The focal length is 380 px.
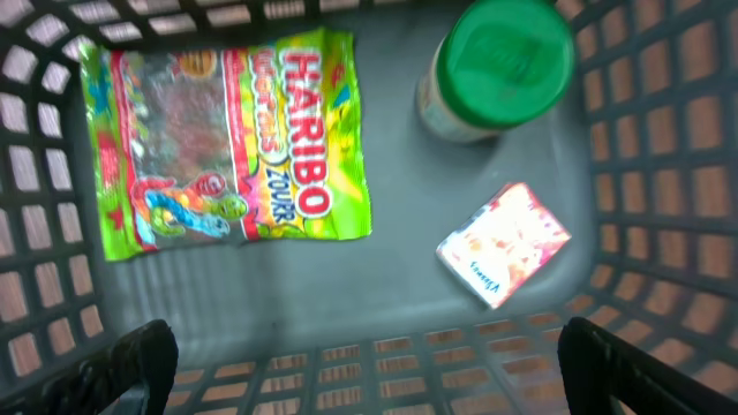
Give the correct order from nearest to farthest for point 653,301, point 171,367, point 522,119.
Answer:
point 171,367 → point 522,119 → point 653,301

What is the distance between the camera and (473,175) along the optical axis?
0.873 feet

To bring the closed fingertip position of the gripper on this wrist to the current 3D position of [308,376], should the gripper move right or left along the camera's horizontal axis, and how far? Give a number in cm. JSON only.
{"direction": "left", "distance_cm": 3.7}

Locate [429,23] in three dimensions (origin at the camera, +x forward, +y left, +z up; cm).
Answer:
(26.4, -4.2, 13.1)

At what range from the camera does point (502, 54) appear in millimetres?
184

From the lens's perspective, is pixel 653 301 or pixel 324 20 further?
pixel 324 20

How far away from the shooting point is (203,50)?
0.257 metres

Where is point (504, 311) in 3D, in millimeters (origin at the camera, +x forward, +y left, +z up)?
(266, -95, -74)

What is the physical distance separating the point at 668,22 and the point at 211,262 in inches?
11.89

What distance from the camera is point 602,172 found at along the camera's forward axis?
0.249m

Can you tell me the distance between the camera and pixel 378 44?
10.38 inches

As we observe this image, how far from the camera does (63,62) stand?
0.235 m

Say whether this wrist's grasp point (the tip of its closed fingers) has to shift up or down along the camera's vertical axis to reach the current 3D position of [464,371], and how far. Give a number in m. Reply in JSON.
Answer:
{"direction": "down", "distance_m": 0.058}

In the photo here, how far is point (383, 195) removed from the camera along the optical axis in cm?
26.4

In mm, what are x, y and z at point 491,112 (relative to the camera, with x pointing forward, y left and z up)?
(185, -60, 48)

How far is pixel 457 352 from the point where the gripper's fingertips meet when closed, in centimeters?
15.6

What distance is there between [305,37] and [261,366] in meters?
0.216

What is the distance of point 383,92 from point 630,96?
0.152 meters

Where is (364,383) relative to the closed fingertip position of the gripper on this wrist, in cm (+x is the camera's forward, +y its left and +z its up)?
(11.7, 0.2, -6.6)

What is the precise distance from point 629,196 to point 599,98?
0.217 ft

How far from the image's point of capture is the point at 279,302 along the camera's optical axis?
0.263 metres

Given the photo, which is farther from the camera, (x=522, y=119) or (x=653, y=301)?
(x=653, y=301)

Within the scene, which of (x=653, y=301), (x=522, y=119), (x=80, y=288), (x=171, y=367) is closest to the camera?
(x=171, y=367)

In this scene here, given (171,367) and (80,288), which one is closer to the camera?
(171,367)

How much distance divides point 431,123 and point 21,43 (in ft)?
0.794

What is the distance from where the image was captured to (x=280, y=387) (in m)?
0.219

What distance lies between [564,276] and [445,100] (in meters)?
0.160
